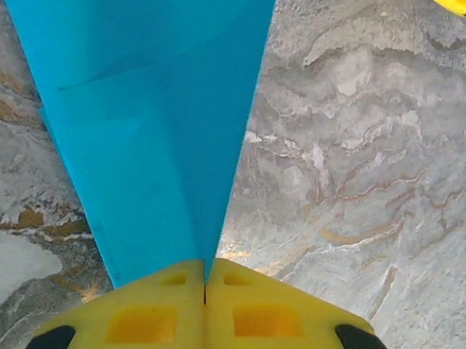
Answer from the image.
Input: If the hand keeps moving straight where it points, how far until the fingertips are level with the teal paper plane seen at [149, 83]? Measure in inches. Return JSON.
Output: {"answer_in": 1.1}
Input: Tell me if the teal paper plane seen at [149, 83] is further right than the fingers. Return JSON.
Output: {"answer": false}
